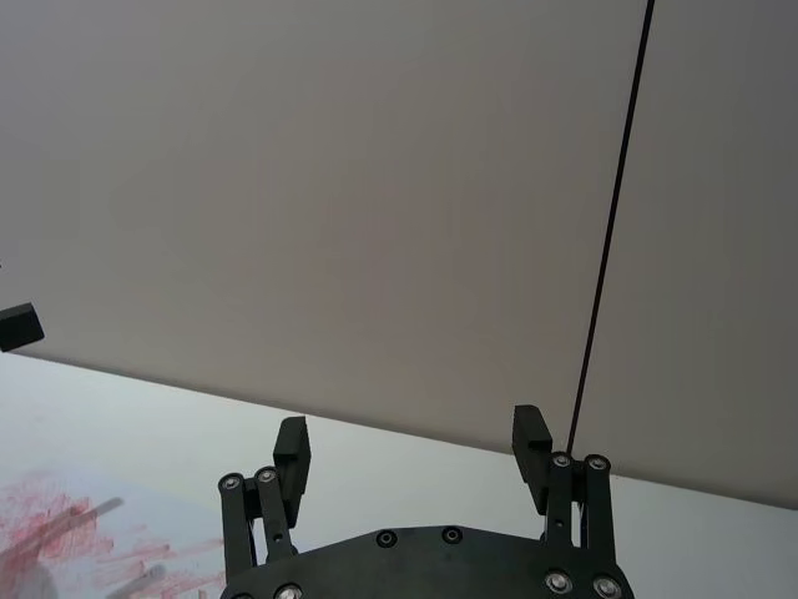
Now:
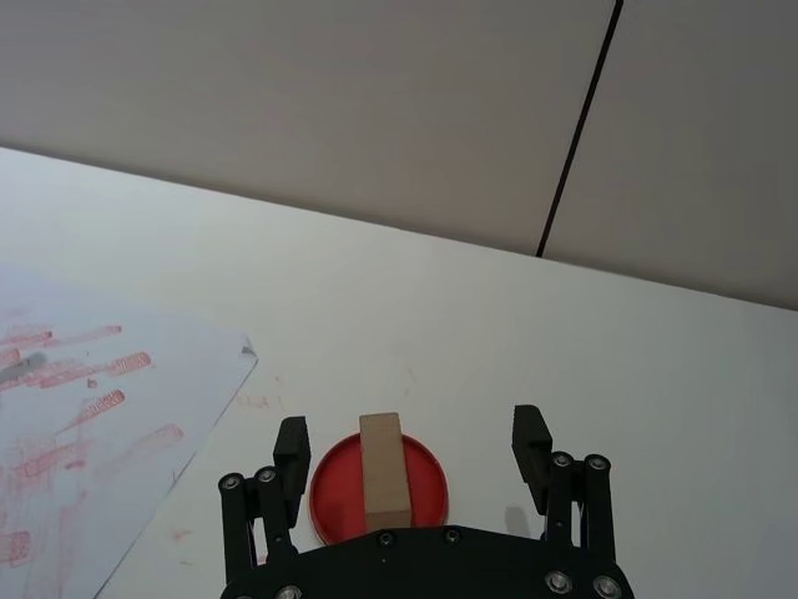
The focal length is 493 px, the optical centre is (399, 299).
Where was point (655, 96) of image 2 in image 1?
[635, 349]
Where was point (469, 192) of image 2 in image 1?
[497, 417]
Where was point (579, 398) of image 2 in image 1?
out of view
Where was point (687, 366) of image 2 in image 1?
[707, 580]
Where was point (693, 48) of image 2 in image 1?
[655, 319]
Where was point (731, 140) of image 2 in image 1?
[701, 380]
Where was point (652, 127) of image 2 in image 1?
[638, 371]
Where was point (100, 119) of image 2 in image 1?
[196, 355]
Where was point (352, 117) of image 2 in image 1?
[400, 360]
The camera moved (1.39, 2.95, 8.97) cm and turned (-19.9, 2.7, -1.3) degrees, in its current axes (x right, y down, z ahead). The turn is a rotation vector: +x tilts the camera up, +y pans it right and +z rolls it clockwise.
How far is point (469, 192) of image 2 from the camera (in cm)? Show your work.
In image 1: (497, 417)
Lens distortion: small
With the camera's turn undone = (497, 417) rotated by (19.9, -2.7, 1.3) degrees = (470, 245)
Parallax in y = 245 - 192 = 53 px
Pixels from centre = 245 - 299 = -54 px
Depth = (focal length * move down - pixels from centre * move ahead) / parallax = (493 * 2.95 - (-54) * 8.97) / 53 = (1454.35 - (-484.38)) / 53 = 1938.73 / 53 = 36.6 cm
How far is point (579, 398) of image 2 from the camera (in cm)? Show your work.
In image 1: out of view, so can't triangulate
Depth ~ 27.8 cm
